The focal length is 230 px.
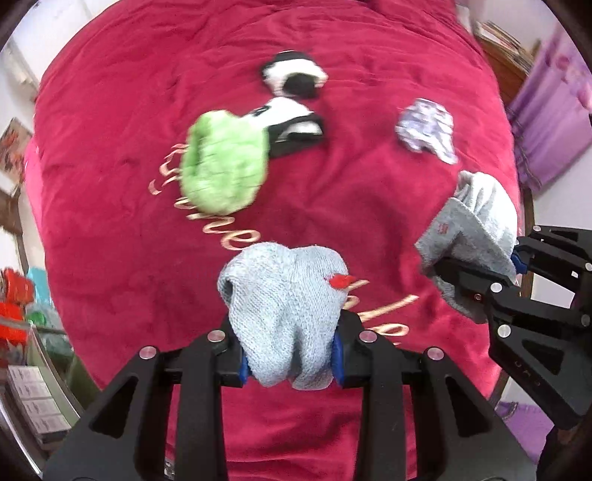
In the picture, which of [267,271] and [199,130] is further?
[199,130]

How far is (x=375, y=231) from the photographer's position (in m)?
0.19

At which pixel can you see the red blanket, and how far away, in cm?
(109, 185), 20.8 cm

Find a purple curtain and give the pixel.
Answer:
(550,121)

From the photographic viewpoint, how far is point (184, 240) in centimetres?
19.2

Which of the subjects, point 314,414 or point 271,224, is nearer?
point 314,414

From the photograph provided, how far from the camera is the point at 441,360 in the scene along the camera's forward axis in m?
0.06

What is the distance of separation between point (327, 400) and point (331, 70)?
40.5cm

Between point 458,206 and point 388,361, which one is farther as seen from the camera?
point 458,206

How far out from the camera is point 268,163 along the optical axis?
21.7 centimetres

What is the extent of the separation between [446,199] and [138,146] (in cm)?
37.3

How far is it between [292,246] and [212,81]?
281 mm

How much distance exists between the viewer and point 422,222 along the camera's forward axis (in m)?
0.19

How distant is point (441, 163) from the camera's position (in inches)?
8.50

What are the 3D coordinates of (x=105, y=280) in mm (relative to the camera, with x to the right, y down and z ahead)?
(-197, 42, 175)

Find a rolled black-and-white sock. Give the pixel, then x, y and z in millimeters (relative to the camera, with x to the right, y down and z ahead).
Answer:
(294, 74), at (-1, -206, 232)

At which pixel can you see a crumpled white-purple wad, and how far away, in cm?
[426, 129], 19.0 cm

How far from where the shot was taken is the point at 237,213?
20.4 cm

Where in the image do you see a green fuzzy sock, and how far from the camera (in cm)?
[225,166], 15.8 cm

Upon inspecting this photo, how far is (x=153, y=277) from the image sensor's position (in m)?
0.18

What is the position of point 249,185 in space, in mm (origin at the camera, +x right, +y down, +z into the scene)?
(-38, -44, 179)

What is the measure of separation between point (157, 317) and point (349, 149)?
0.24 m
